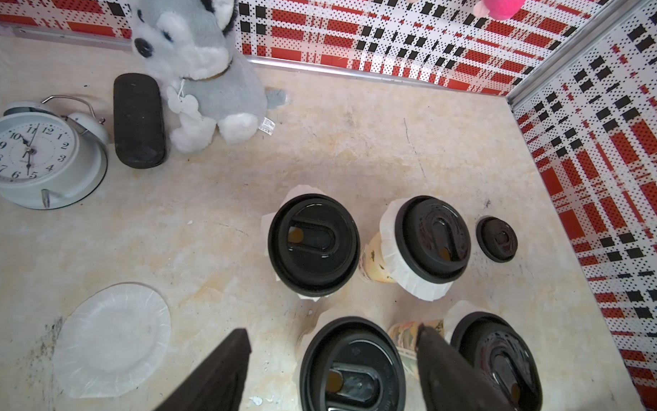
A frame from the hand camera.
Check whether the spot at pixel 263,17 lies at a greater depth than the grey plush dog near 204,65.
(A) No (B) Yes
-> (B)
